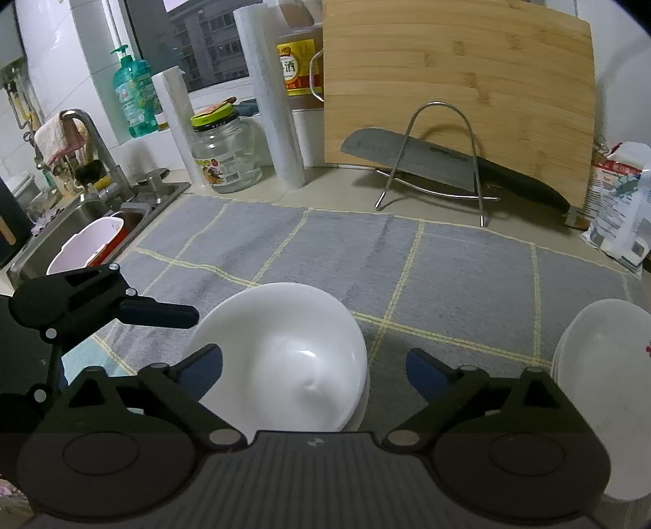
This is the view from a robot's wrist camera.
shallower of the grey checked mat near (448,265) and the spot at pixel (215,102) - The grey checked mat near (448,265)
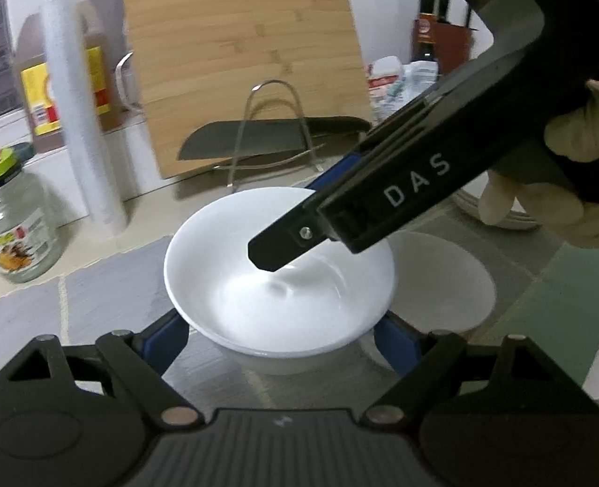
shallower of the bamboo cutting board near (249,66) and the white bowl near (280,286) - The white bowl
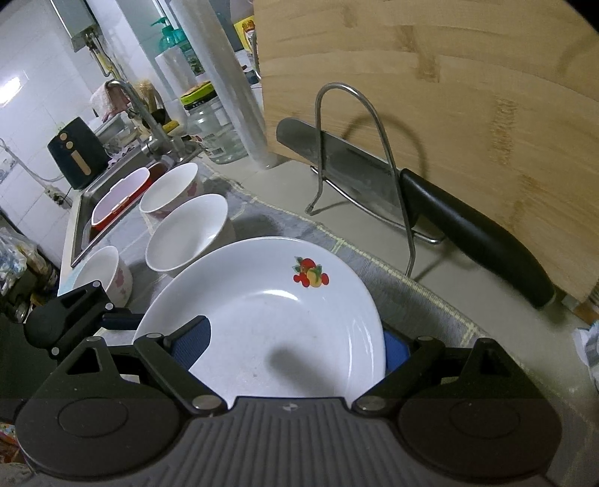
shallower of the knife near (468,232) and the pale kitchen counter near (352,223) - The knife
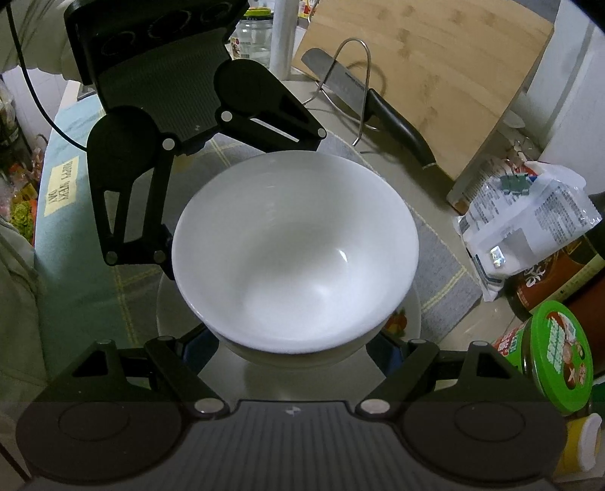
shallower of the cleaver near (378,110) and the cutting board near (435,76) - The cutting board
